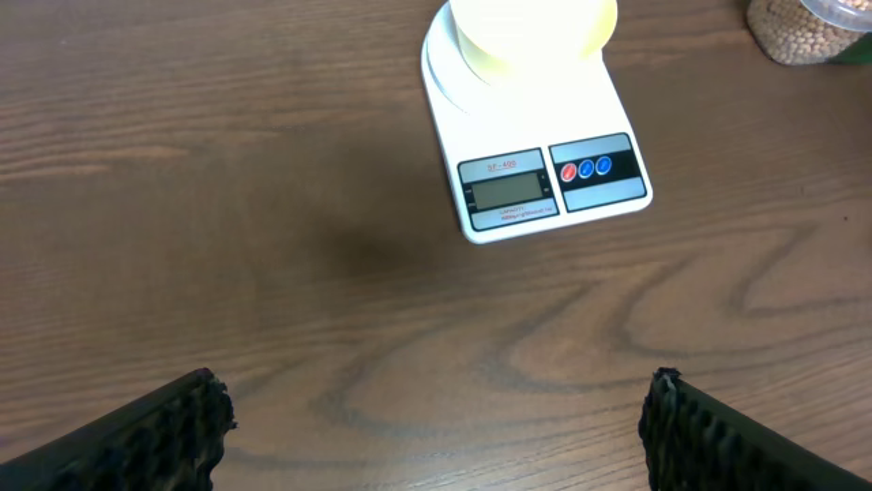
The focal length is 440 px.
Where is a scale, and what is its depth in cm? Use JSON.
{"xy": [537, 138], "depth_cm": 34.4}
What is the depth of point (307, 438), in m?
0.289
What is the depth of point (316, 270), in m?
0.325
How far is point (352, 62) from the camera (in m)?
0.386
